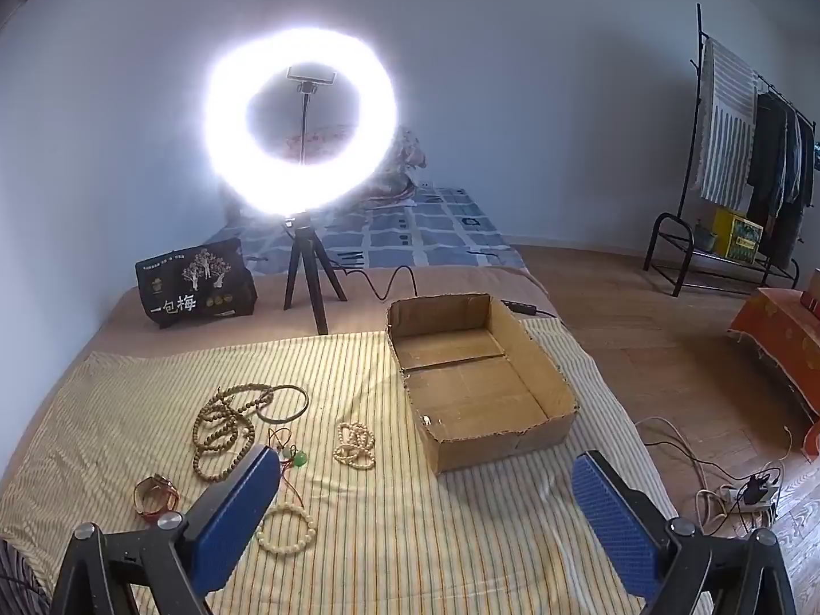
| the cardboard box near (488, 395) est. width | 18 centimetres |
| farther item, the cardboard box near (488, 395) vs the black bag near (208, 279) | The black bag |
